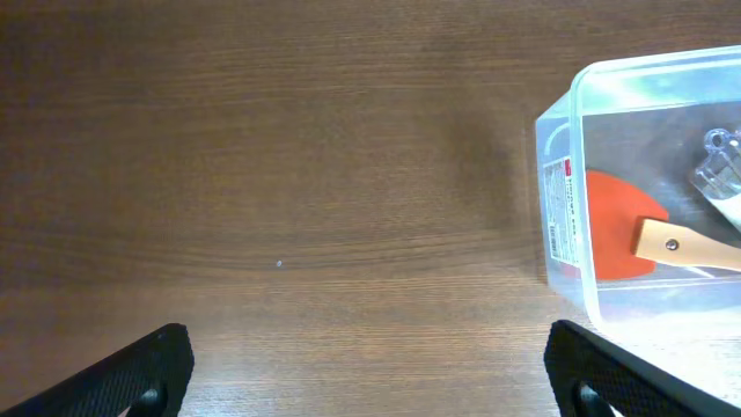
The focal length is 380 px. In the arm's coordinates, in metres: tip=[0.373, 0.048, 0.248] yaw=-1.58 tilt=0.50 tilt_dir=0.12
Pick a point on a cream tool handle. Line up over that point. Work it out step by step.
Cream tool handle: at (673, 244)
Where the gripper would land: (389, 256)
Error right in the image: about 0.247 m
Error up in the image: about 0.015 m
Image right, in the arm's axes = (cos(yaw), sin(yaw)) = (cos(-1.58), sin(-1.58)) = (-0.009, -1.000)
Image up, in the arm's axes = (-sin(yaw), cos(yaw)) = (1.000, -0.009)
Move = error right * image right + error up * image up = 0.247 * (-0.009, -1.000) + 0.015 * (1.000, -0.009) = (0.013, -0.247) m
Target = tip + move = (0.373, 0.048) + (0.013, -0.247) = (0.386, -0.199) m
Distance to move = sqrt(0.013^2 + (-0.247)^2) = 0.247 m
Lined up to begin with (within 0.02 m)? 0.247 >= 0.02, so no
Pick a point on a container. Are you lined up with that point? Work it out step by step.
Container: at (626, 126)
Where the gripper would land: (389, 256)
Error right in the image: about 0.217 m
Error up in the image: about 0.122 m
Image right, in the arm's axes = (cos(yaw), sin(yaw)) = (cos(-1.58), sin(-1.58)) = (-0.009, -1.000)
Image up, in the arm's axes = (-sin(yaw), cos(yaw)) = (1.000, -0.009)
Move = error right * image right + error up * image up = 0.217 * (-0.009, -1.000) + 0.122 * (1.000, -0.009) = (0.120, -0.218) m
Target = tip + move = (0.373, 0.048) + (0.120, -0.218) = (0.493, -0.170) m
Distance to move = sqrt(0.120^2 + (-0.218)^2) = 0.249 m
Lined up (within 0.02 m)? 0.249 >= 0.02, so no
